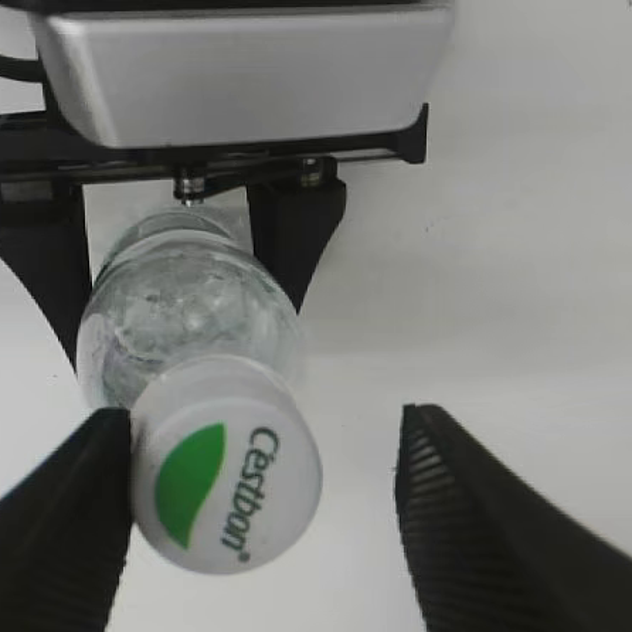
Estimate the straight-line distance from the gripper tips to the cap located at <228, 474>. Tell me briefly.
Straight-line range from the fingertips to the cap located at <228, 474>: 1.3cm.

